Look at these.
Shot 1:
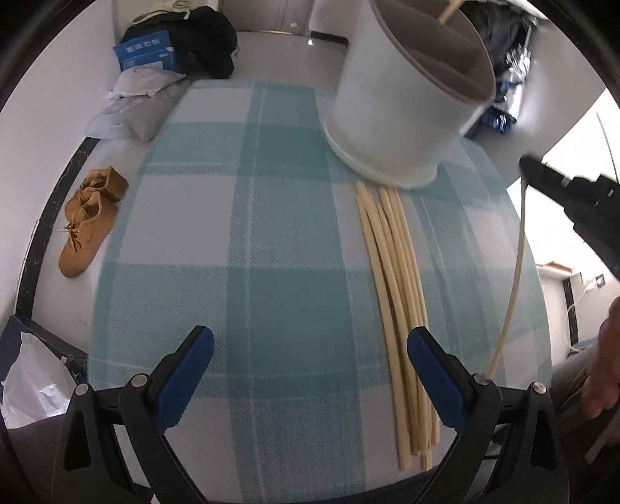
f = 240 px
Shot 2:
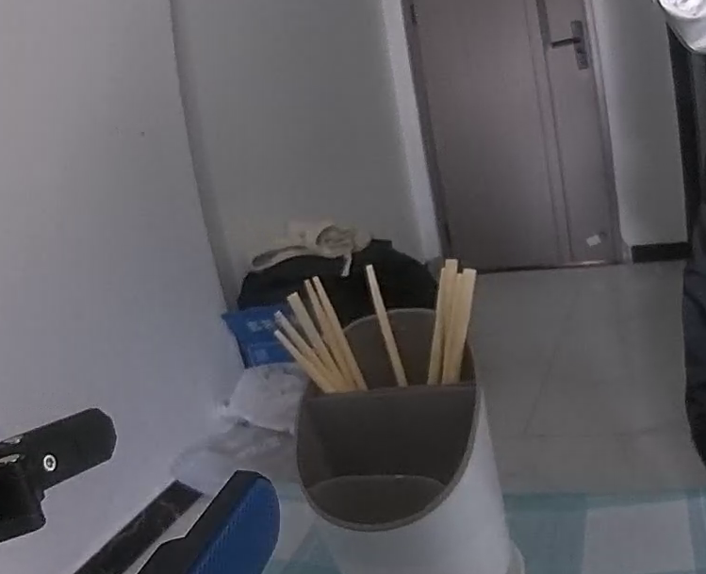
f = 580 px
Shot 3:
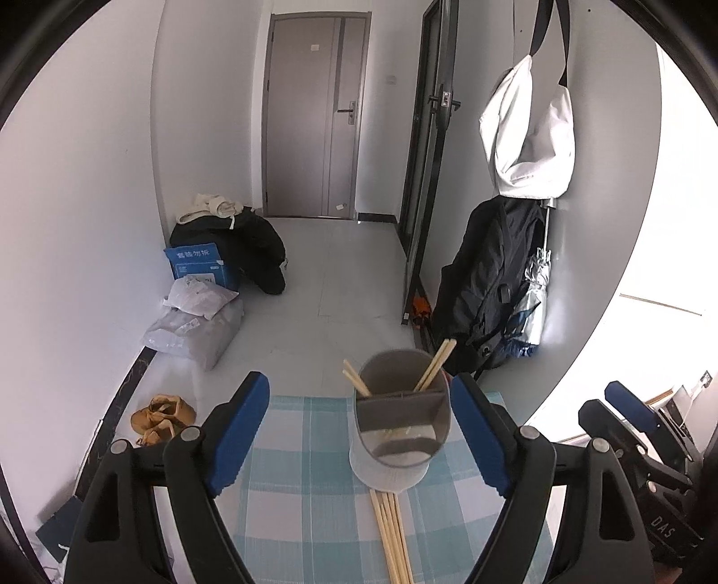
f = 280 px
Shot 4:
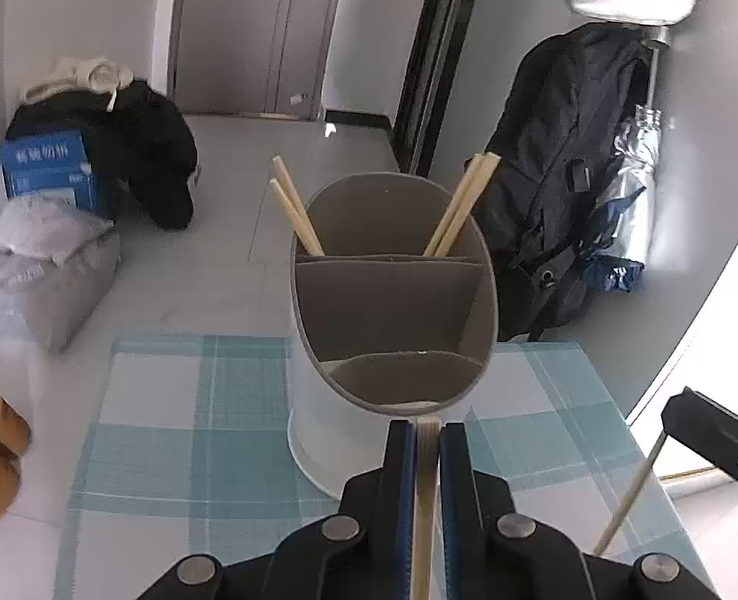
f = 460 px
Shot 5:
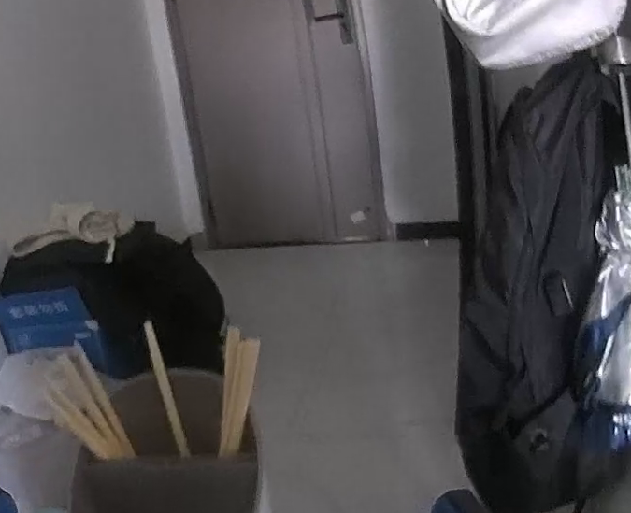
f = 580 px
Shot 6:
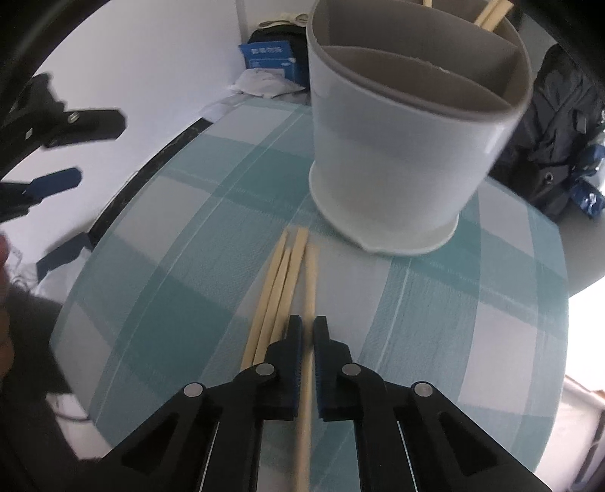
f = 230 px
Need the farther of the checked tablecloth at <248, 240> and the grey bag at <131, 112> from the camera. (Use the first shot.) the grey bag
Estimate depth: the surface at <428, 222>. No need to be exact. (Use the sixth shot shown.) 12 cm
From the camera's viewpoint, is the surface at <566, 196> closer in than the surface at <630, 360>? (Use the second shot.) no
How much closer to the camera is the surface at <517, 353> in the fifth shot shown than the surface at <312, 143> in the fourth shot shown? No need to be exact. 157 cm
